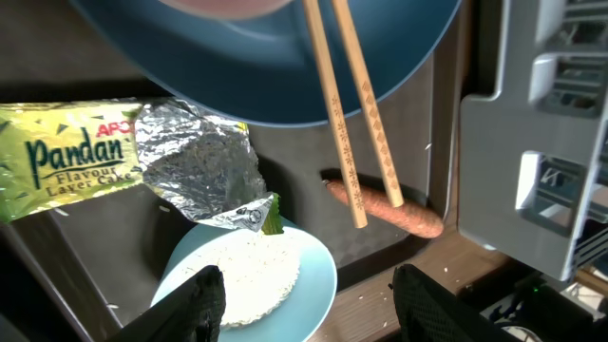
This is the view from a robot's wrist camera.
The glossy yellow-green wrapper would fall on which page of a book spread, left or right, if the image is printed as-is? left
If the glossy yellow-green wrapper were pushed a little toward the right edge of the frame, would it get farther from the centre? no
